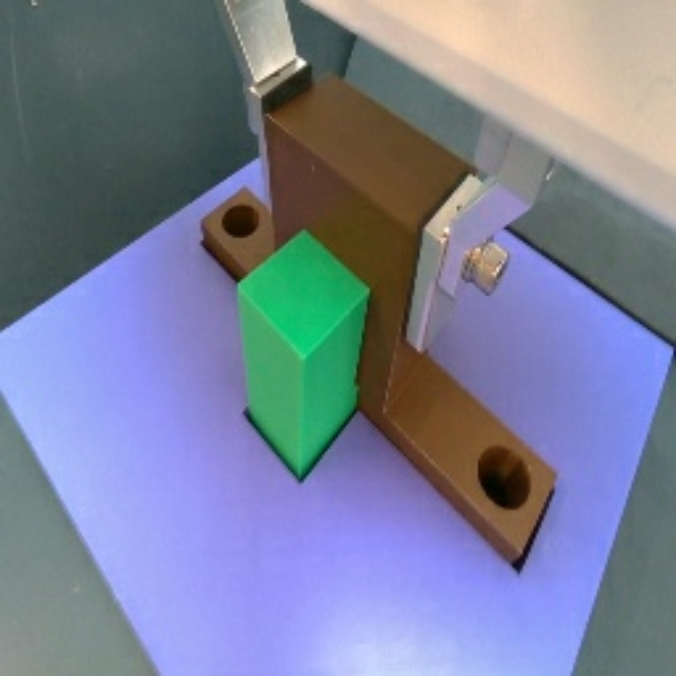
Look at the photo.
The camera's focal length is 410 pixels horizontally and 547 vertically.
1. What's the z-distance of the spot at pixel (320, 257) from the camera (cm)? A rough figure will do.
Close to 14 centimeters.
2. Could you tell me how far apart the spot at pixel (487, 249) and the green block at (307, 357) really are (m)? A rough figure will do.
Best guess: 0.05 meters.
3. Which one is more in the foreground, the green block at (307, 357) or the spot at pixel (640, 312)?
The green block at (307, 357) is closer.
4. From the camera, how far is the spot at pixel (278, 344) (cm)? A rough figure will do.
That's 13 centimeters.
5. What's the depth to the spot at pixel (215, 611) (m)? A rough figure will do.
Roughly 0.13 meters from the viewpoint.
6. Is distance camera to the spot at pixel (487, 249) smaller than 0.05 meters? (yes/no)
no
